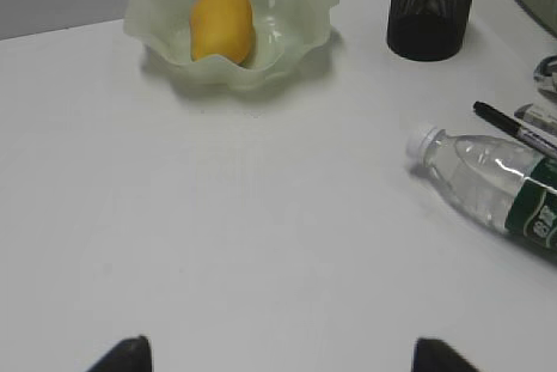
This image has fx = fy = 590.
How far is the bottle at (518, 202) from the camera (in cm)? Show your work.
Physical size ≈ 6.2 cm
Edge pixels: (503, 233), (544, 155)
Size in the image = √((544 − 503)² + (233 − 155)²) = 88 px
Distance from the camera = focal length × physical size / size in the image = 590 × 6.2 / 88 = 41.6 cm
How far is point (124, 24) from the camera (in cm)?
56.6
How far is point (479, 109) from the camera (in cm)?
53.5
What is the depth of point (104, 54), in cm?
63.0
